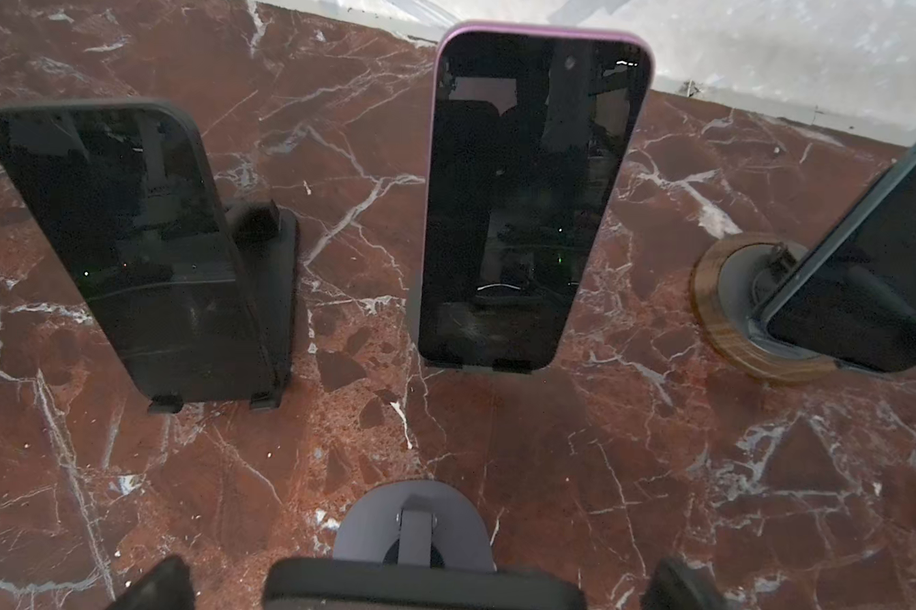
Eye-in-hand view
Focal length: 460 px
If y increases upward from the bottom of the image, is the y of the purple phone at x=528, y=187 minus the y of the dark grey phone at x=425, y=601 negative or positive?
Positive
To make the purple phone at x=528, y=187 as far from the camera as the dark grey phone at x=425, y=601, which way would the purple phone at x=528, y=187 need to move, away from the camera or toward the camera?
Toward the camera
